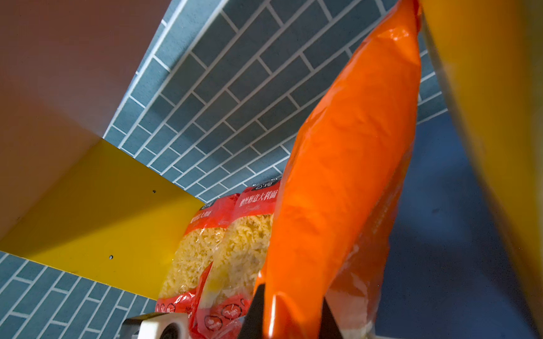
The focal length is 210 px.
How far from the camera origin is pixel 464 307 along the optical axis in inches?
5.17

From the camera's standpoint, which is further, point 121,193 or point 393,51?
point 121,193

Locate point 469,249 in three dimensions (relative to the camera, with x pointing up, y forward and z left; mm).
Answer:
(-55, 145, -145)

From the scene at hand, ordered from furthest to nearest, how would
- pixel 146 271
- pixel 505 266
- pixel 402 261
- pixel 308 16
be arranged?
pixel 146 271 > pixel 308 16 > pixel 402 261 > pixel 505 266

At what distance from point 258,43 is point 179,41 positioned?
139 mm

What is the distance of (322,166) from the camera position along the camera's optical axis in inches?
2.75

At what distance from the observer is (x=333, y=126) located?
0.073m

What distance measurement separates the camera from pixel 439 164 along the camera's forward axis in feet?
0.631

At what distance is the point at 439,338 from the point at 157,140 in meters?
0.614

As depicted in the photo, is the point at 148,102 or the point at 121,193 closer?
the point at 121,193

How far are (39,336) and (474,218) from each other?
912mm

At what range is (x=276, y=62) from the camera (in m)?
0.379

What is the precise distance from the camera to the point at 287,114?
44.8 cm

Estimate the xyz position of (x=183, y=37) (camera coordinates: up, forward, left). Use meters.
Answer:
(0.211, 0.376, 0.150)

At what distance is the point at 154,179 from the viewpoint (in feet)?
1.522

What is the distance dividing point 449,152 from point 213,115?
1.386ft

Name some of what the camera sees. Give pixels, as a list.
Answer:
- yellow side panel (488, 112)

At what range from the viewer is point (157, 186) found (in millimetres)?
465
